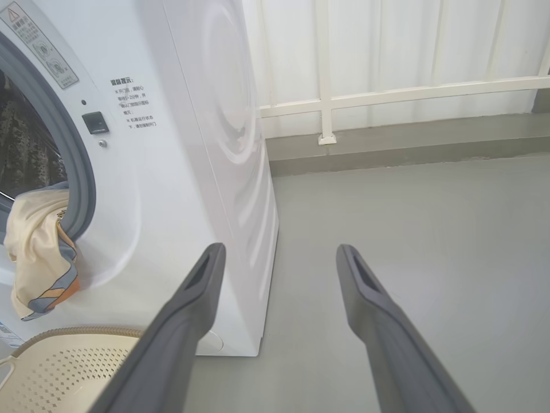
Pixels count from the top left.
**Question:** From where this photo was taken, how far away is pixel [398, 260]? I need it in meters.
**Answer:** 0.673m.

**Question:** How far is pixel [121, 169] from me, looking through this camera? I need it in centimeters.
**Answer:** 32.8cm.

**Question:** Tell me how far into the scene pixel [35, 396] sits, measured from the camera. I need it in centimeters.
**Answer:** 46.8cm.

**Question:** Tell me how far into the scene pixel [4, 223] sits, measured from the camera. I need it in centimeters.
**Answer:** 45.0cm.

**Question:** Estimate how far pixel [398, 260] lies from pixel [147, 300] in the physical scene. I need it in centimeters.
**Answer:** 55.3cm.

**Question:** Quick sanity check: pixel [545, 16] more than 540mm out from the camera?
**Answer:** Yep.

